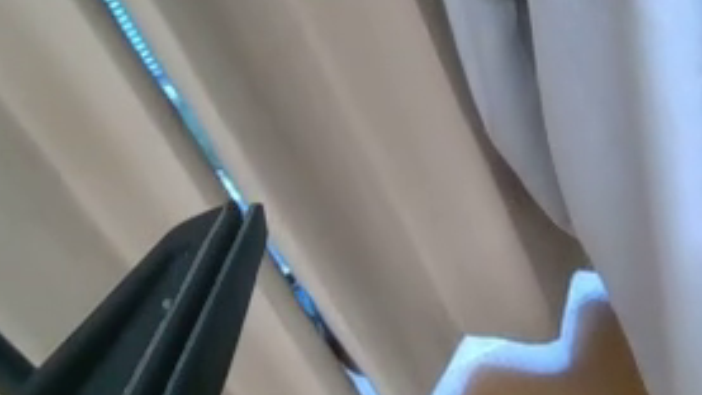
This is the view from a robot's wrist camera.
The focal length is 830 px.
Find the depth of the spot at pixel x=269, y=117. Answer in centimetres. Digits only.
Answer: 67.2
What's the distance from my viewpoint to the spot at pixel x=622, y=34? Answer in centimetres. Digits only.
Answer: 22.1
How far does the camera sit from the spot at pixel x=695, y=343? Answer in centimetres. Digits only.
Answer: 28.9
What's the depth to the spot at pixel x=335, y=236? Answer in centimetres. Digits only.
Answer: 75.2
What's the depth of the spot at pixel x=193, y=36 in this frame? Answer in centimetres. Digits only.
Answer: 60.8
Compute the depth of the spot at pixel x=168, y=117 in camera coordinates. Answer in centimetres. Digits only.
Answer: 64.1
